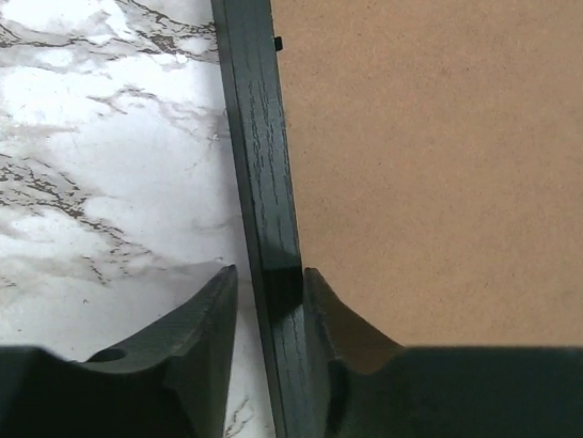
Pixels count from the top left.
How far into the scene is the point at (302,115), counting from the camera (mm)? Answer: 146 mm
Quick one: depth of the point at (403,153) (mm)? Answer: 164 mm
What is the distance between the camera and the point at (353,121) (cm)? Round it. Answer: 15 cm
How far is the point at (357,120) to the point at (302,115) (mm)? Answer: 22 mm
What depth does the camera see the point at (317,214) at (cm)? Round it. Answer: 15 cm
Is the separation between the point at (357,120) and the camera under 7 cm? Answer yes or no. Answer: No
